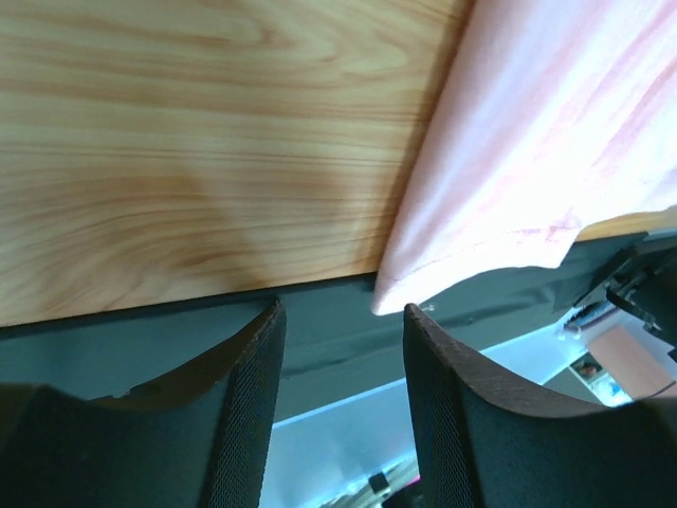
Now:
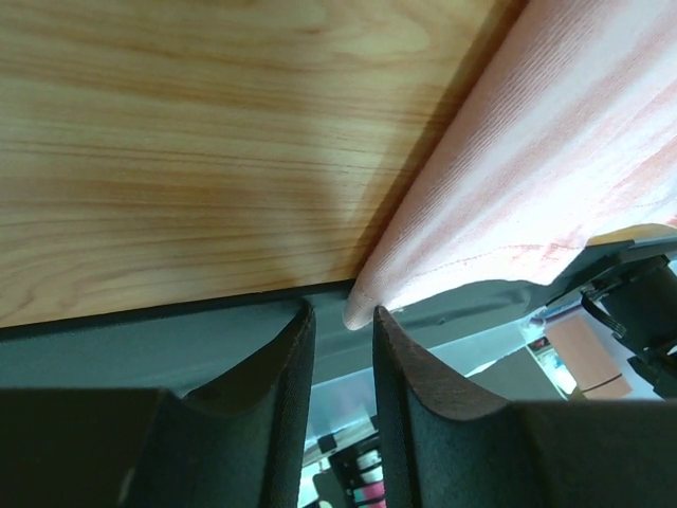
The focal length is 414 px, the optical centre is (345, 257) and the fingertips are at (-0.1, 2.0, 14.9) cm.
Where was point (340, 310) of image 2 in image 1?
[367, 303]
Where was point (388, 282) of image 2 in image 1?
[406, 262]
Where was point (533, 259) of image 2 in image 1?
[537, 243]
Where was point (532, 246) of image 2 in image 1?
[533, 230]
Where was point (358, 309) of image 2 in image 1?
[384, 293]
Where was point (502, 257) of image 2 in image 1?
[508, 242]
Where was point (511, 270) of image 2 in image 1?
[519, 255]
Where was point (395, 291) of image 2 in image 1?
[416, 277]
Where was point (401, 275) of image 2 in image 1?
[415, 255]
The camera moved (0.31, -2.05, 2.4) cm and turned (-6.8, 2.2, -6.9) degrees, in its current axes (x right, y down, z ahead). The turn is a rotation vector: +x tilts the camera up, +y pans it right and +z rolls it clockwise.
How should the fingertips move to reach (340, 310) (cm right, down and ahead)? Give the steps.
Match in image 1: (367, 303)
Lens distortion: small
Without the rotation = (367, 303) rotated by (6.8, -2.2, 6.9) degrees = (348, 255)
Shift in y = 255 - 310 = -55 px
Pixels from centre = 255 - 257 = -2 px
Depth = (focal length · move down - pixels from centre · move ahead) / shift = (414 · (-2.05) - (-2) · 2.4) / (-55) = (-848.7 - (-4.8)) / (-55) = -843.9 / (-55) = 15.3 cm
Right of the camera = (x - centre x) · depth / focal length = (340 - 345) · 15.3 / 414 = -0.2 cm
Down from the camera = (y - centre y) · depth / focal length = (310 - 257) · 15.3 / 414 = 2.0 cm
From the fingertips = (right, down, depth) - fingertips = (-0.2, 2.0, 15.3) - (-0.1, 2.0, 14.9) = (-0.1, 0.0, 0.4) cm
Between the fingers? yes
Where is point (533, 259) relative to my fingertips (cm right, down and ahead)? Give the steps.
Match in image 1: (537, 243)
Lens distortion: small
Without the rotation = (537, 243) rotated by (6.8, -2.2, 6.9) degrees = (523, 216)
Shift in y = 216 - 259 = -43 px
Pixels from centre = 216 - 257 = -41 px
Depth = (focal length · move down - pixels from centre · move ahead) / shift = (414 · (-2.05) - (-41) · 2.4) / (-43) = (-848.7 - (-98.4)) / (-43) = -750.3 / (-43) = 17.4 cm
Right of the camera = (x - centre x) · depth / focal length = (533 - 345) · 17.4 / 414 = 7.9 cm
Down from the camera = (y - centre y) · depth / focal length = (259 - 257) · 17.4 / 414 = 0.1 cm
From the fingertips = (right, down, depth) - fingertips = (7.9, 0.1, 17.4) - (-0.1, 2.0, 14.9) = (8.0, -1.9, 2.5) cm
Between the fingers? no
